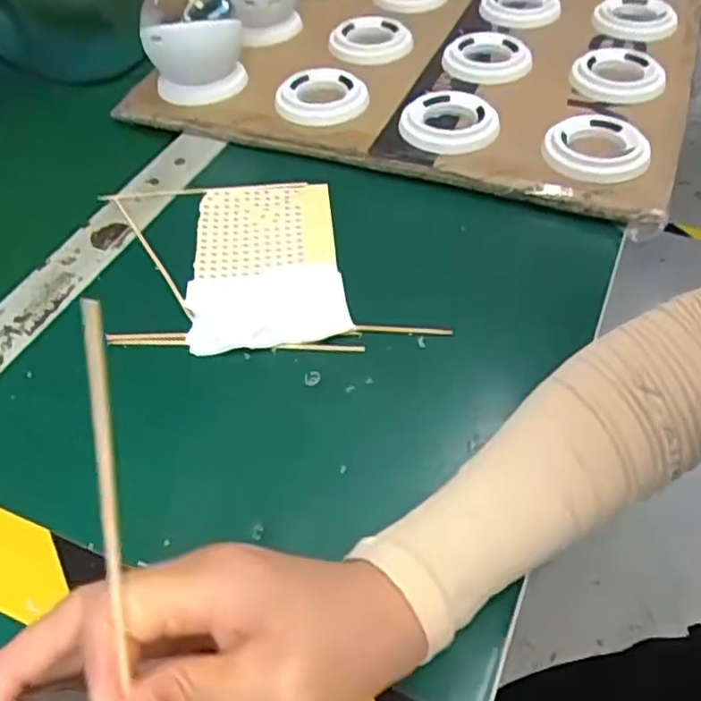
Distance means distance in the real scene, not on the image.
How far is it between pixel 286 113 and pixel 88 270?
0.685ft

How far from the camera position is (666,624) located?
44.62 inches

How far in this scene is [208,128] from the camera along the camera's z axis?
1.854 ft

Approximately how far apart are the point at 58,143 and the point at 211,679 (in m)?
0.600

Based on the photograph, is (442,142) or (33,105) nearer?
(442,142)

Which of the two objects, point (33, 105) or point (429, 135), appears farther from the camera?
point (33, 105)

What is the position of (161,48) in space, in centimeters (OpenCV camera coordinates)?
(-15.0, -24.0, 55.6)

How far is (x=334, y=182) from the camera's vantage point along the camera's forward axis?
512 mm

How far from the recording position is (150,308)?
431mm

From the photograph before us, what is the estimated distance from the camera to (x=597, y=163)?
1.562ft

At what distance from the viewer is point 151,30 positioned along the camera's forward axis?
55.0 cm

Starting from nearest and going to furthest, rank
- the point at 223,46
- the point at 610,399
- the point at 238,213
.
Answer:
the point at 610,399 < the point at 238,213 < the point at 223,46

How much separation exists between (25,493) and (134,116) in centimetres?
35.5

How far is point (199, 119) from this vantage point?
569mm

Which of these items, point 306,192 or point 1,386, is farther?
point 306,192

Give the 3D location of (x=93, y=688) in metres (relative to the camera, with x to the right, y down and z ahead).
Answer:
(-0.074, 0.097, 0.202)

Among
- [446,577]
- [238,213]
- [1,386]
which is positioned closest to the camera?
[446,577]

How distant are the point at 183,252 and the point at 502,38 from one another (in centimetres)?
38.5

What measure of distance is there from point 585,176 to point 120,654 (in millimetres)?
408

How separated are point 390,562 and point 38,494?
191 millimetres

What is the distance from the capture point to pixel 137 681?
203 millimetres

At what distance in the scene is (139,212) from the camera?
0.499 metres

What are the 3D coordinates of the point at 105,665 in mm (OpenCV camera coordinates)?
(-71, 91, 203)
